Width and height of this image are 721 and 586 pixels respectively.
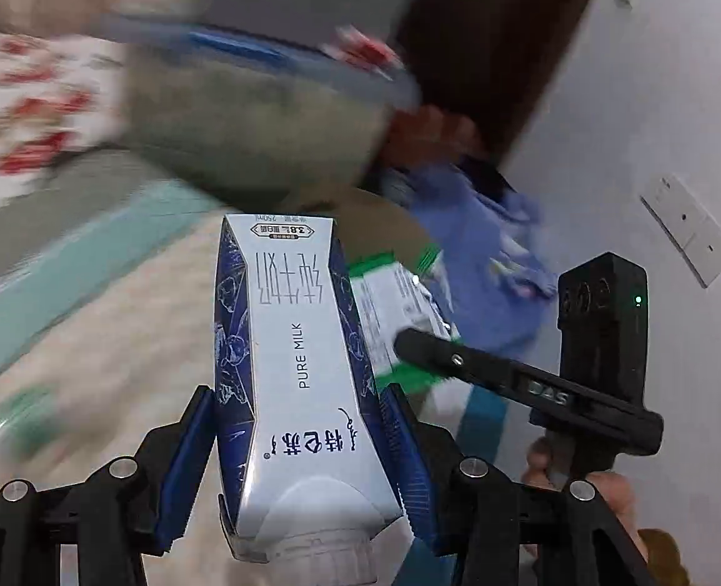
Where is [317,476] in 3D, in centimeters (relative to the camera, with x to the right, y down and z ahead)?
(-1.0, 4.7, 9.1)

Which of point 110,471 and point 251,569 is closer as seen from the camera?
point 110,471

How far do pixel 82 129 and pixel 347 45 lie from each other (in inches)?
20.47

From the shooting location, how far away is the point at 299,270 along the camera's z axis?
133 millimetres

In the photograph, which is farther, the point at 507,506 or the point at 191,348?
the point at 191,348

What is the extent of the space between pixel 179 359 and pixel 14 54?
1315mm

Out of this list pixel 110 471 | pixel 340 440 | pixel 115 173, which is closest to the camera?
pixel 110 471

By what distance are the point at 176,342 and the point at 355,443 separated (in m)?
0.237

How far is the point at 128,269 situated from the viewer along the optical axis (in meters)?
0.314

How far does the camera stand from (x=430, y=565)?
9.30 inches

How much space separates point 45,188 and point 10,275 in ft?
0.509

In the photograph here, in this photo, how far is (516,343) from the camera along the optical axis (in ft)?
2.603

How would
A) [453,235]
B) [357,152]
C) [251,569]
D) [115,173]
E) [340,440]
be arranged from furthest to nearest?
[453,235] > [357,152] > [115,173] > [251,569] > [340,440]

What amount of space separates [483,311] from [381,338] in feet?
2.128

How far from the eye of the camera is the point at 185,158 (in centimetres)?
52.0

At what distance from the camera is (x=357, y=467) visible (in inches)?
3.73

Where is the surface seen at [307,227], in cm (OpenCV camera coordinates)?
(-2.0, -2.6, 14.7)

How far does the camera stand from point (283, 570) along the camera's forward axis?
0.253ft

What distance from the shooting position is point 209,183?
554mm

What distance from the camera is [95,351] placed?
24.6 centimetres

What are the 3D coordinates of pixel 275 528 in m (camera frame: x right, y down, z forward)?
(-0.020, 0.060, 0.082)

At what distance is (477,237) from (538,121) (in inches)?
22.15

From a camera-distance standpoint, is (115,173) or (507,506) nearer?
(507,506)
